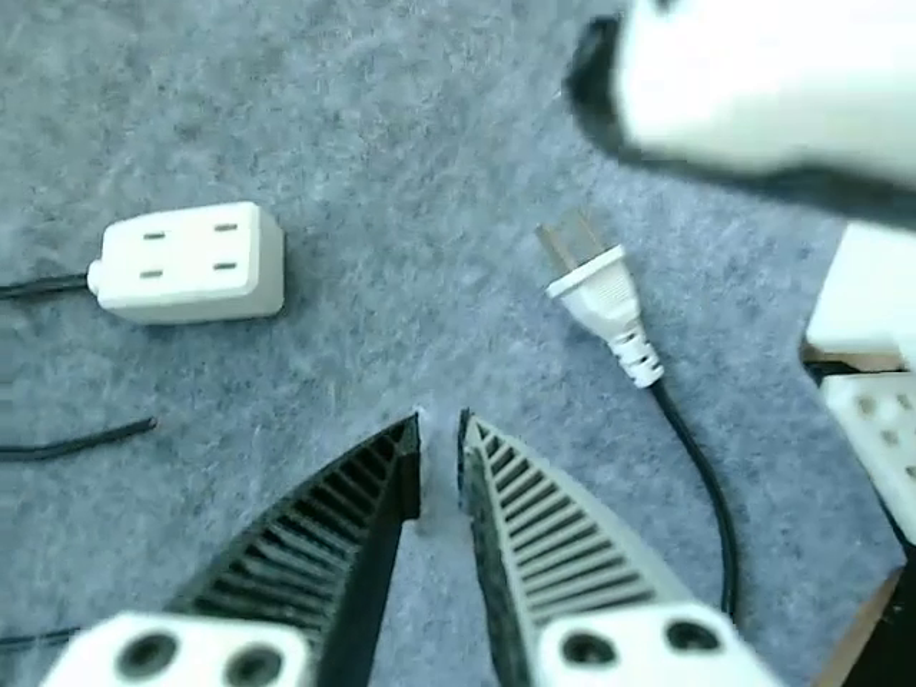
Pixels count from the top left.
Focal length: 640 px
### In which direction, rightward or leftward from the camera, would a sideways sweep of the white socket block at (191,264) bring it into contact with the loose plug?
rightward

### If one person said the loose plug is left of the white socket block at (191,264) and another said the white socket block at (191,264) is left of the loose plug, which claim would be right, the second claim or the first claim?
the second claim

